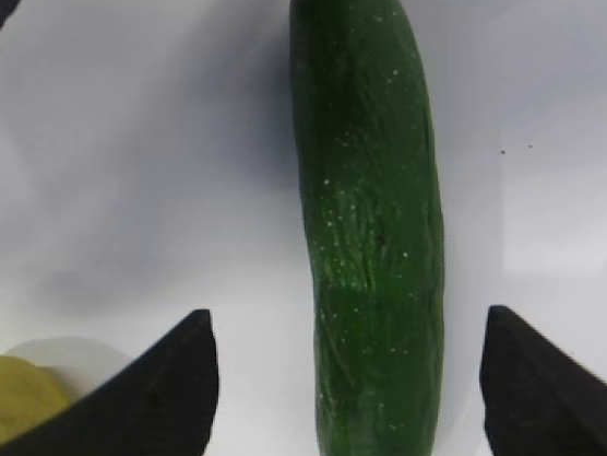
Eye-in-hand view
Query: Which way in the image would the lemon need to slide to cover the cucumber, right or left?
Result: Right
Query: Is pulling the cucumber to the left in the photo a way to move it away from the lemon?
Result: No
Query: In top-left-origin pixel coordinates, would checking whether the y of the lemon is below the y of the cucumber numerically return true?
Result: No
